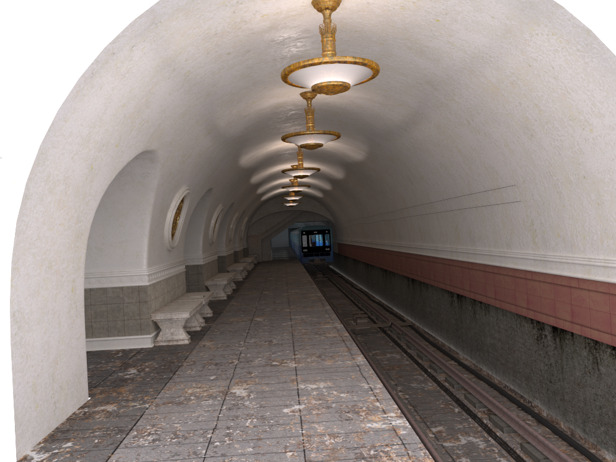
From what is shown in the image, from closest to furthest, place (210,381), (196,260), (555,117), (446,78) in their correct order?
(555,117)
(210,381)
(446,78)
(196,260)

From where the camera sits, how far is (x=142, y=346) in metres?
8.59

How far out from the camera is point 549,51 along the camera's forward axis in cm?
513

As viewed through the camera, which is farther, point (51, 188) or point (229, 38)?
point (229, 38)

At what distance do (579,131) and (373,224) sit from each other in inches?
573

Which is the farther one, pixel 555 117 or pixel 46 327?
pixel 555 117

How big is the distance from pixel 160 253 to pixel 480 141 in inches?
219

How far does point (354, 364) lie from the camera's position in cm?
680

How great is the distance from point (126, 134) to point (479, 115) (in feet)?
14.7

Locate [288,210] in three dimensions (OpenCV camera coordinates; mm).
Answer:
(-1208, -1245, 33455)

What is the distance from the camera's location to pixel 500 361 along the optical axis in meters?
9.24

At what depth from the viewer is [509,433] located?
23.0 ft

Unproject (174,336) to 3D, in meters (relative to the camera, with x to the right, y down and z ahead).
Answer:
(-2.13, 1.68, 8.75)

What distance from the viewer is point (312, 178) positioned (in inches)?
896

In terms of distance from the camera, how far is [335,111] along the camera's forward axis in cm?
1060

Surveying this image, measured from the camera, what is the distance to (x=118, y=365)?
24.4 feet

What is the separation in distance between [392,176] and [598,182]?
8060 mm

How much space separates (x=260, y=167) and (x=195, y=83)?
33.7 ft

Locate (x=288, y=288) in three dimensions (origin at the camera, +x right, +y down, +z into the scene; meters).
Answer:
(-0.58, 1.75, 16.71)

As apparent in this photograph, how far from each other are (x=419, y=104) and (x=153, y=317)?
5.30 meters

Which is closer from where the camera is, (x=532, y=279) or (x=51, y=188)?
(x=51, y=188)

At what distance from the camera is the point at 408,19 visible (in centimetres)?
589

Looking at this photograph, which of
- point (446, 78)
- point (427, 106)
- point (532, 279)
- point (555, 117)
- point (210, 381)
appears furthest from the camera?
point (427, 106)
